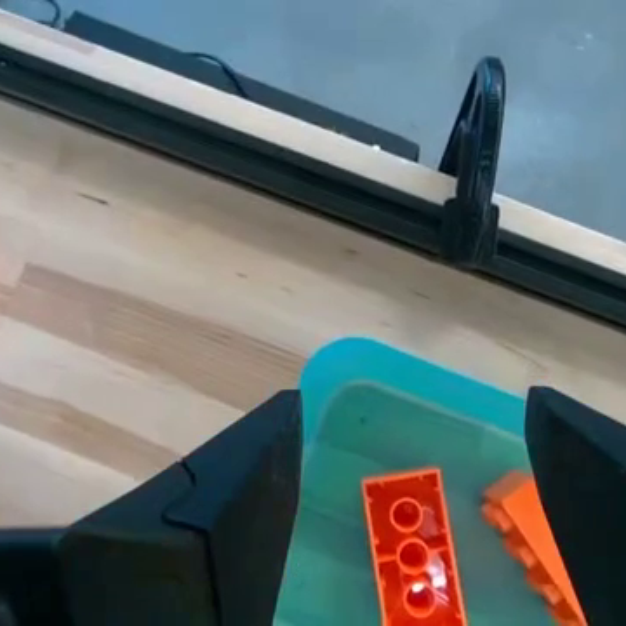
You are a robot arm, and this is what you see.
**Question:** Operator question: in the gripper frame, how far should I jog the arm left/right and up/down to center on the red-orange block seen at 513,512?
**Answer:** To line the gripper up with the red-orange block seen at 513,512 in its own frame, it should move 46 mm right and 92 mm down.

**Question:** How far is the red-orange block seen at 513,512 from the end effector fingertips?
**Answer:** The fingertips are 131 mm from the red-orange block seen at 513,512.

